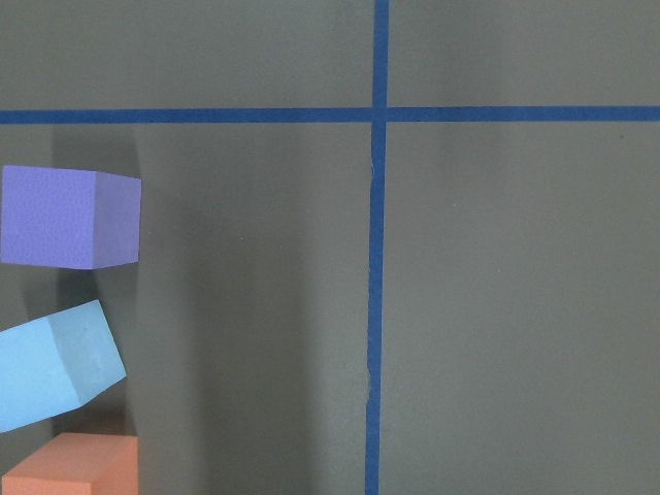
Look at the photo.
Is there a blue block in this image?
Yes.
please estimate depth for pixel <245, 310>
About 13.7 inches.
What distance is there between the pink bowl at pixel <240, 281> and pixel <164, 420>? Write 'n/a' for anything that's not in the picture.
n/a
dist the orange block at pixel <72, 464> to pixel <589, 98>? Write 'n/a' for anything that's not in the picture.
About 16.8 inches.
